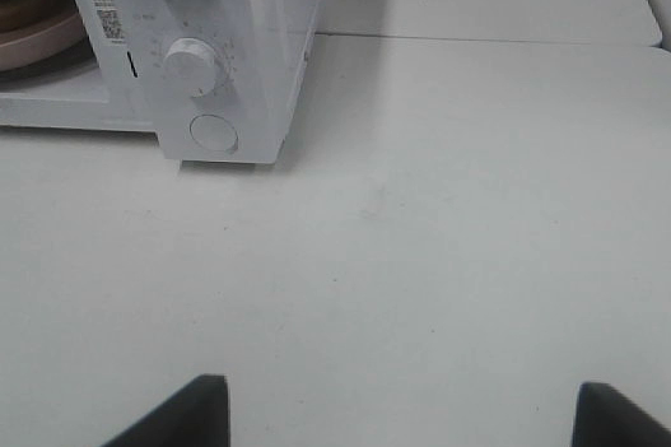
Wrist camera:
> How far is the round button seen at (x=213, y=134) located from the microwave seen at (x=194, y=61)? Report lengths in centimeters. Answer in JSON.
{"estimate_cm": 7.3}
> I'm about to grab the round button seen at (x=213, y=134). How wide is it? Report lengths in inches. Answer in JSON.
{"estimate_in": 1.4}
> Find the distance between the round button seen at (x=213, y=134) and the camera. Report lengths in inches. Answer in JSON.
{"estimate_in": 19.8}
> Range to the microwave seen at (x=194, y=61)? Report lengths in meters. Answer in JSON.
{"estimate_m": 0.439}
